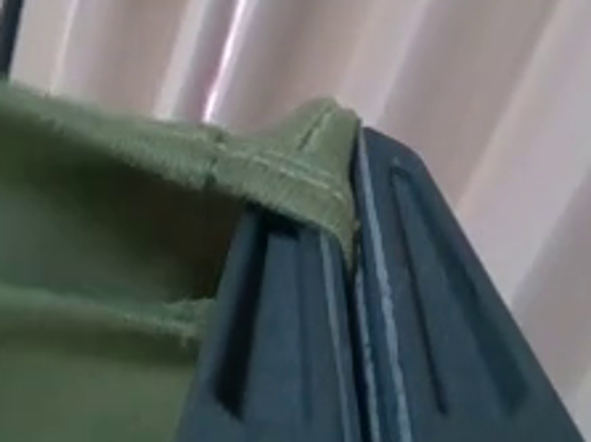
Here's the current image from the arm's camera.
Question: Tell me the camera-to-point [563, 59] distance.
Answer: 736 mm

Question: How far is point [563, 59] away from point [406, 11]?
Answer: 148 mm

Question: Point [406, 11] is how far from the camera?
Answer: 788 mm

